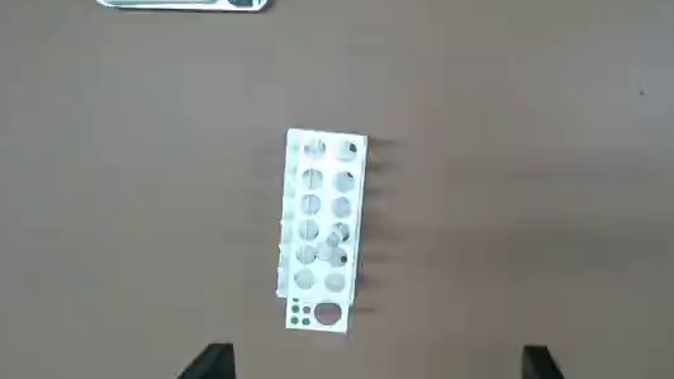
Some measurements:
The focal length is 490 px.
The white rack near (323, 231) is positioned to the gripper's left.
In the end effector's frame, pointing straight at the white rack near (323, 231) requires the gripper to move down.
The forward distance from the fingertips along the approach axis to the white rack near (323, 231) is 378 millimetres.
